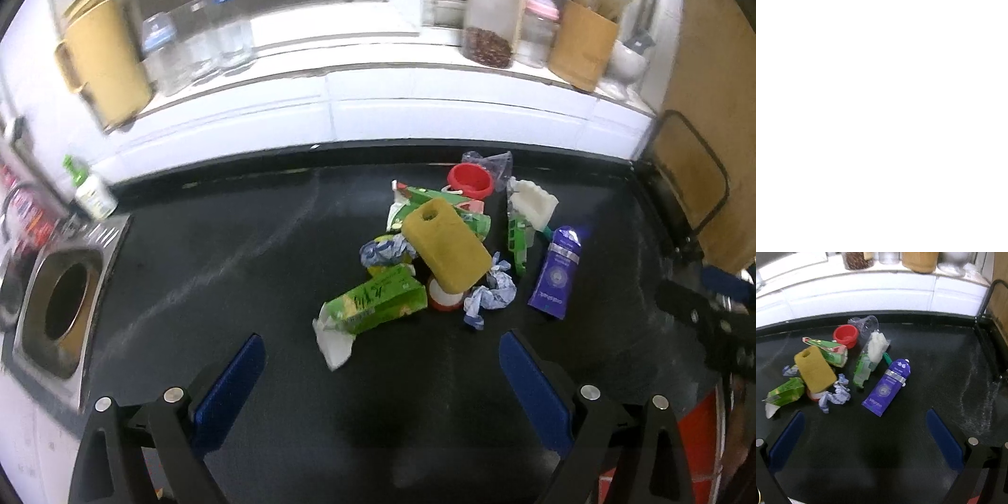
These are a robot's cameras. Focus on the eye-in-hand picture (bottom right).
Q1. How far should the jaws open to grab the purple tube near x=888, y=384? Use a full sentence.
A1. The breadth of the purple tube near x=888, y=384 is about 4.9 cm.

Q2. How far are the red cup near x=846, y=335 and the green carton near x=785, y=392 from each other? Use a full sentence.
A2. From the red cup near x=846, y=335 to the green carton near x=785, y=392 it is 21.6 cm.

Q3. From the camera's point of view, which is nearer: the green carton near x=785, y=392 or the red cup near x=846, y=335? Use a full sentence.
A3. In the depth comparison of the green carton near x=785, y=392 and the red cup near x=846, y=335, the closer one is the green carton.

